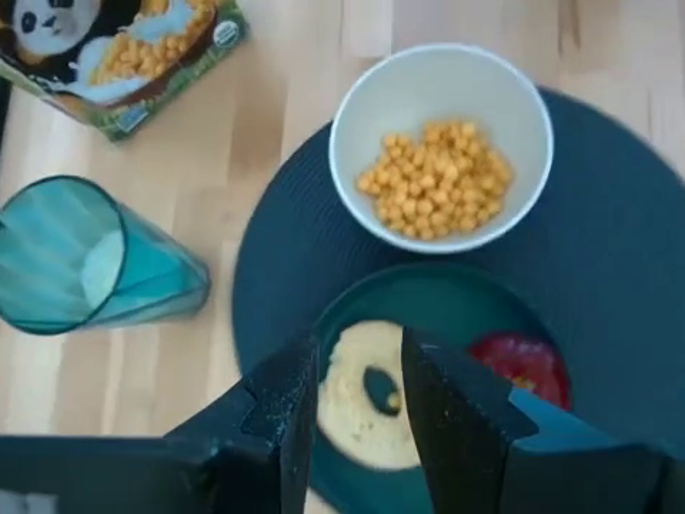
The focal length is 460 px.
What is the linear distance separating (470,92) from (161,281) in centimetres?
26.2

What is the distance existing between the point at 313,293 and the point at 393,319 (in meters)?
0.070

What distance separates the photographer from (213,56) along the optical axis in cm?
42.3

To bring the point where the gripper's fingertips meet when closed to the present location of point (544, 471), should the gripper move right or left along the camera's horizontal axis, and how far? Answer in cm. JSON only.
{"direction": "right", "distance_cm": 1.9}

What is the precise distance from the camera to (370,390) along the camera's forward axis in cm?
34.7

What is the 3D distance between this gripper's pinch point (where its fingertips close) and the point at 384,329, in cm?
24.7

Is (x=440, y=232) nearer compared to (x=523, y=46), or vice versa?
(x=440, y=232)

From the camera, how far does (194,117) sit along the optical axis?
426 millimetres

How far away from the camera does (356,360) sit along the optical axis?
0.351m

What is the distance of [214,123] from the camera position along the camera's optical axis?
0.423 m

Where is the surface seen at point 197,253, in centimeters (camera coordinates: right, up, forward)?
(-12.9, 0.3, 40.2)

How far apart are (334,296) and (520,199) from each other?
0.158m

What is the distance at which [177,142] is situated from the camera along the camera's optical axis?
42.4 cm

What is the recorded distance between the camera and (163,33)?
0.369 meters

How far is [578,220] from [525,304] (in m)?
0.093

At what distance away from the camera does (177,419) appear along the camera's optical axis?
0.380 metres

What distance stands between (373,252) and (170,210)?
188mm

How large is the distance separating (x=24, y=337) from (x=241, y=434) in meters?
0.447

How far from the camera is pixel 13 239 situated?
0.252 m

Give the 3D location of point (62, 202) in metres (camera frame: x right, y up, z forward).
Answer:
(-0.165, 0.032, 0.261)

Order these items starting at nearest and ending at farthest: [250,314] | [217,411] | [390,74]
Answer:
[217,411]
[390,74]
[250,314]

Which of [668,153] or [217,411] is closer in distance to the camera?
[217,411]

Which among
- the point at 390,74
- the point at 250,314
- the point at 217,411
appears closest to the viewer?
the point at 217,411

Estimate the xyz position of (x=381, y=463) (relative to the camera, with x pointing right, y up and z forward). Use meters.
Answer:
(0.028, -0.151, 0.338)

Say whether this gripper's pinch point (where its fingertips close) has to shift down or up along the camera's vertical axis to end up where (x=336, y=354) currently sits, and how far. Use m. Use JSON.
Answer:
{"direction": "down", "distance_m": 0.055}

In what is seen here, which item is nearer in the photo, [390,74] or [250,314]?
[390,74]

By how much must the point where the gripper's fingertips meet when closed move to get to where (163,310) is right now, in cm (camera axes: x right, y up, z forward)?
(-12.8, -1.7, 20.4)
